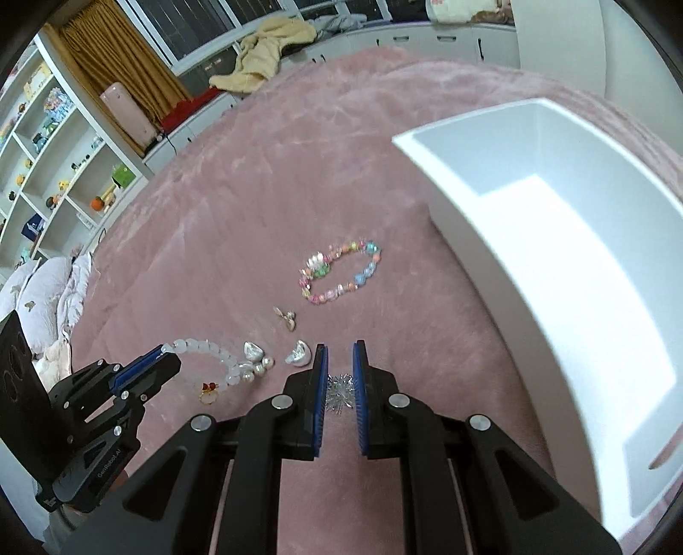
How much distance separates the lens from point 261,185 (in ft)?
1.251

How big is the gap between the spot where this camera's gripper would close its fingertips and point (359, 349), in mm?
16

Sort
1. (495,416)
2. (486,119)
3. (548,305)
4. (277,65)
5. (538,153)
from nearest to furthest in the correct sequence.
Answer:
(548,305) → (495,416) → (486,119) → (538,153) → (277,65)

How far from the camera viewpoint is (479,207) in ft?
0.393

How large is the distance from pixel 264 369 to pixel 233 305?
92mm

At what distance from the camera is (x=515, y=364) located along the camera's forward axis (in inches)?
5.91

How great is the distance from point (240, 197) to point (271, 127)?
0.701 ft

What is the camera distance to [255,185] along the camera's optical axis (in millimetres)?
388

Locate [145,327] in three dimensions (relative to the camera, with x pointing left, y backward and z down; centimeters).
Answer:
(32.5, -34.3, 7.3)

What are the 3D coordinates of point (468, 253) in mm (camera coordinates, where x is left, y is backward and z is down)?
(-92, -173, -22)

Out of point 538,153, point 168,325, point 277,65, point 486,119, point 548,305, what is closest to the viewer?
point 548,305

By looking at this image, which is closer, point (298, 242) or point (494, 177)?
point (494, 177)

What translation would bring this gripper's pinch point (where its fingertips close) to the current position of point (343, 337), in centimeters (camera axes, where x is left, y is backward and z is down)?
(-0.1, -9.5, 1.0)

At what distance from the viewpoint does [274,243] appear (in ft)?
1.025

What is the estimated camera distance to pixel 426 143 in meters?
0.188

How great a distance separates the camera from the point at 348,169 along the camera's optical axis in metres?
0.331

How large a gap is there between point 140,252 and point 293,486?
53.9 centimetres

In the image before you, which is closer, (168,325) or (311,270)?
(311,270)

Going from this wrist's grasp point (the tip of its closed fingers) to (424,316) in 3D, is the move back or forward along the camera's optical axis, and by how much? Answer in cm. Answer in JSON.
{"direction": "forward", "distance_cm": 7.3}

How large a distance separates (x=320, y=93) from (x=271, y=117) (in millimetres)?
131

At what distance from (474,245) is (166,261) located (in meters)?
0.471

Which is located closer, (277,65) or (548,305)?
(548,305)

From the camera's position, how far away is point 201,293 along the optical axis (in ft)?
1.063

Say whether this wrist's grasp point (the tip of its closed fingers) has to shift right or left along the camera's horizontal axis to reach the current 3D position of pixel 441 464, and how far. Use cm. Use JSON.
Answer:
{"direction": "right", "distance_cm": 2.4}

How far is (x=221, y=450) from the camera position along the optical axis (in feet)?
0.207

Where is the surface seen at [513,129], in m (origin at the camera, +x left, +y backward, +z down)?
(-0.168, -0.181, -0.150)

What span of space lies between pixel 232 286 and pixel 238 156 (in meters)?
0.305
